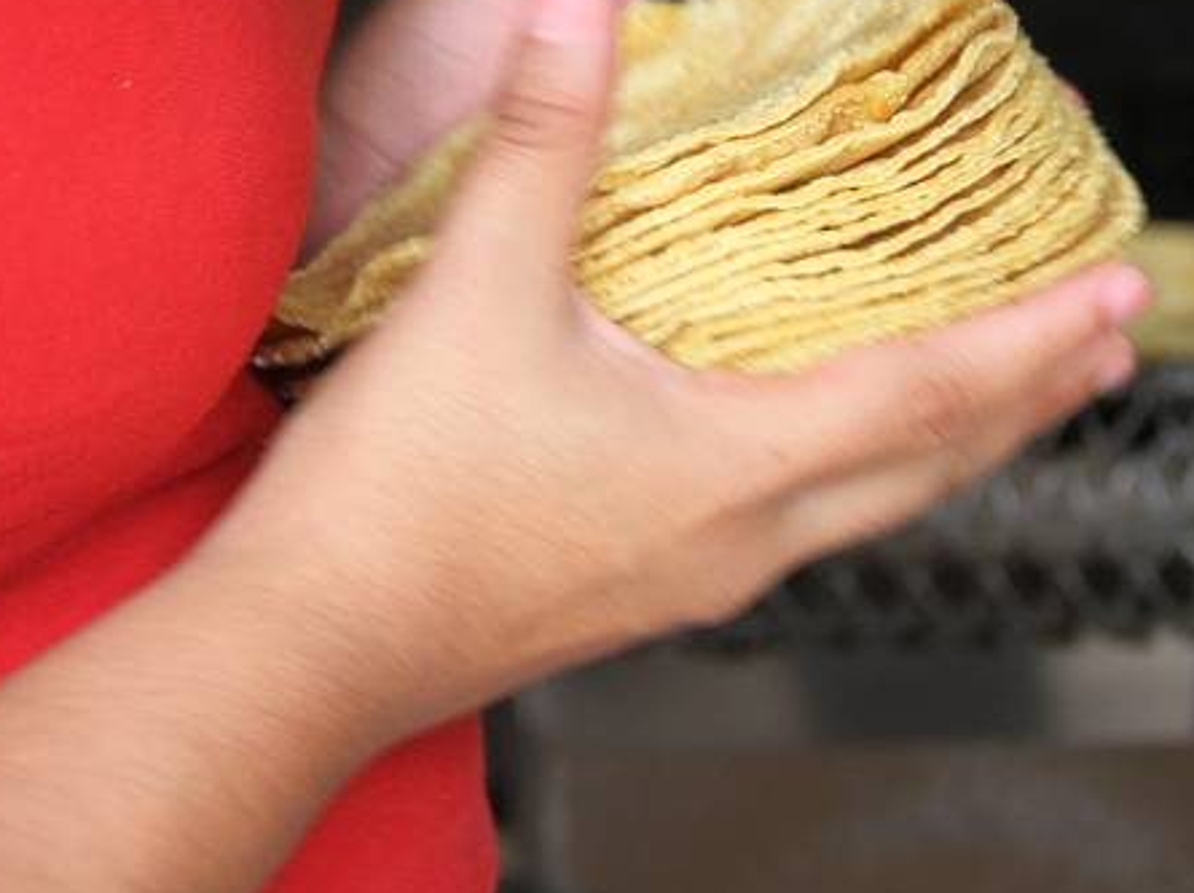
[INFO] the stack of tortilla seen at (790, 172) z-depth: 645 millimetres
